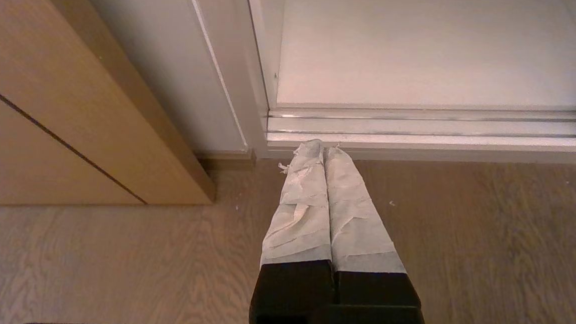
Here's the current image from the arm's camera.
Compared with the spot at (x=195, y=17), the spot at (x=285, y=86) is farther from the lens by 0.39 m.
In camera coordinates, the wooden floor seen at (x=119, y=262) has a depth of 0.72 m.
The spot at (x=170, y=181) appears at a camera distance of 0.62 m.
